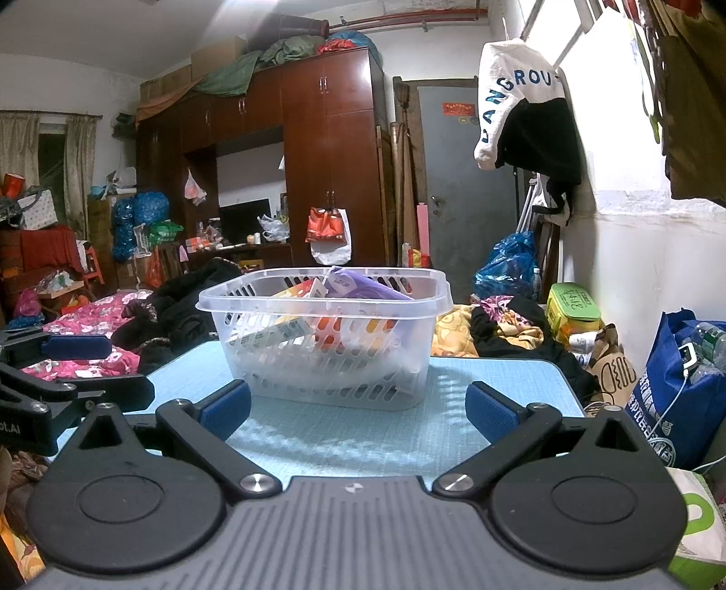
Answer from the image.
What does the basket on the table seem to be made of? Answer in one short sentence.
It seems to be made of clear plastic.
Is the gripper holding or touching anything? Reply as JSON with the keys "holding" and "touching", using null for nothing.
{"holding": null, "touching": null}
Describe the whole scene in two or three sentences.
This is a cluttered room with a light blue tabletop in front of the gripper, and a clear basket of packets sits on it. Behind it are a tall dark brown cabinet, a grey door and a pile of pink patterned fabric. Bags and clothes are piled around the room, and some hang on the white wall at the right.
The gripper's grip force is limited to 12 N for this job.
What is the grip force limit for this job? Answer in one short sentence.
The grip force limit is 12 N.
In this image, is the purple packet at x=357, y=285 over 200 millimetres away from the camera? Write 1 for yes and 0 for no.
1
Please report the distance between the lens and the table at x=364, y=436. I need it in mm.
319 millimetres
